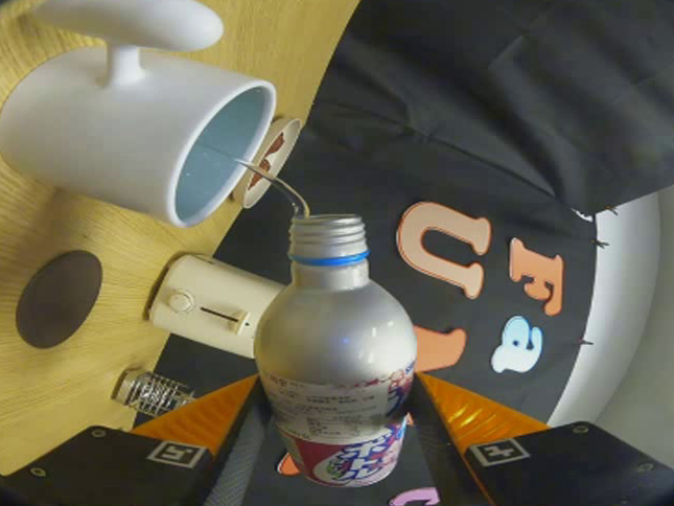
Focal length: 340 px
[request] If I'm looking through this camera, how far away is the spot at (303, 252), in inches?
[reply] That's 4.4 inches.
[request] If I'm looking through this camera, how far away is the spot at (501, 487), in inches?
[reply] That's 2.1 inches.
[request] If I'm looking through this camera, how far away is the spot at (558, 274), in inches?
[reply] That's 30.3 inches.
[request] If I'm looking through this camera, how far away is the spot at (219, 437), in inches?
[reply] That's 3.5 inches.
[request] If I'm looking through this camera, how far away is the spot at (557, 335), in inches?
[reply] That's 29.4 inches.
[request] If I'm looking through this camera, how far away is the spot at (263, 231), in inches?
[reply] That's 24.9 inches.
